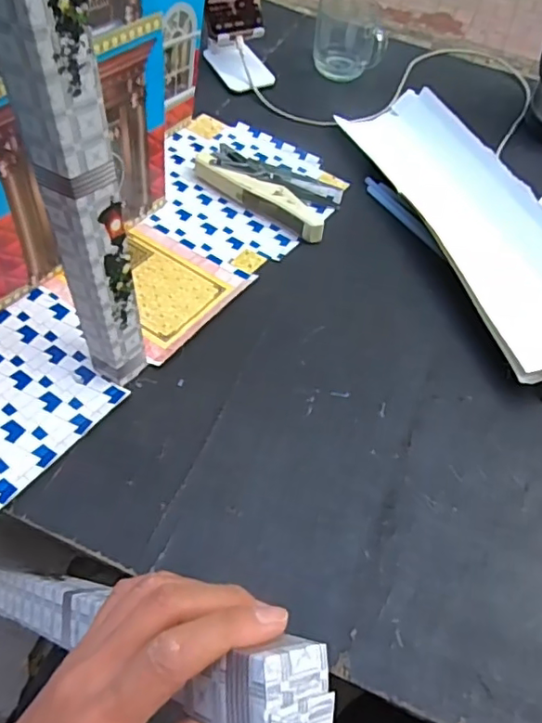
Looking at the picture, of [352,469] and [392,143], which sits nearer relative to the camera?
[352,469]

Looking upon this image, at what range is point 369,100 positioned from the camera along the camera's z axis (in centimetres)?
72.4

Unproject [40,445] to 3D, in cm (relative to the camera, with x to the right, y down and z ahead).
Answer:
(-16.9, 6.1, 41.3)

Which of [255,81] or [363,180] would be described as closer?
[363,180]

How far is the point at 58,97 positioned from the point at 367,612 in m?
0.345

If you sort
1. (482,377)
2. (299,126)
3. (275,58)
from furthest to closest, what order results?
1. (275,58)
2. (299,126)
3. (482,377)

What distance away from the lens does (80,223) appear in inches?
13.05

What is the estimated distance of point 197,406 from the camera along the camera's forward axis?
44.3 centimetres

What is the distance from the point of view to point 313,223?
546mm

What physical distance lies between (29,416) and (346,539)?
9.97 inches

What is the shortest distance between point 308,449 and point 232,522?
8.0 centimetres

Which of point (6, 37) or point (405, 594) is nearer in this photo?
point (6, 37)

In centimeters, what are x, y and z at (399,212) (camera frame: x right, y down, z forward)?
(13.7, -15.9, 59.1)

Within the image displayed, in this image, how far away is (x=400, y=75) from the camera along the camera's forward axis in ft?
2.522

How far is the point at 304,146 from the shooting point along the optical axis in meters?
0.657

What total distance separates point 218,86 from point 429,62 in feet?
1.010

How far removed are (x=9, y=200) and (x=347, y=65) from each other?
52.8 centimetres

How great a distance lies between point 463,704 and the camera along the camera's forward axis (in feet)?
1.080

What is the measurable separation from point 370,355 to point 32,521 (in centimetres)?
28.9

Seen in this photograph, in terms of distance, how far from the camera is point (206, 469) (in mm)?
412

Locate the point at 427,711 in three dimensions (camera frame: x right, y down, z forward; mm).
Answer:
(92, 205, 328)

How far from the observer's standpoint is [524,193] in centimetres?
56.0

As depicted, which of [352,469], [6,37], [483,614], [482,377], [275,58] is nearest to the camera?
[6,37]
